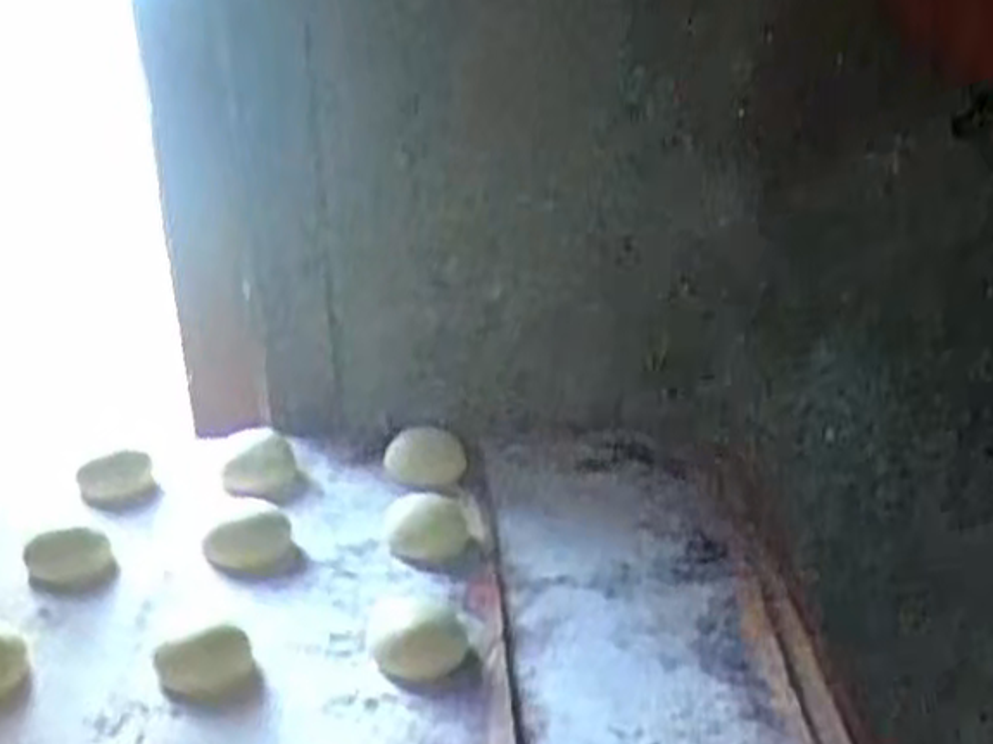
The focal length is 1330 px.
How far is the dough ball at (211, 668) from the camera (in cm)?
61.4
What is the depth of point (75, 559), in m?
0.69
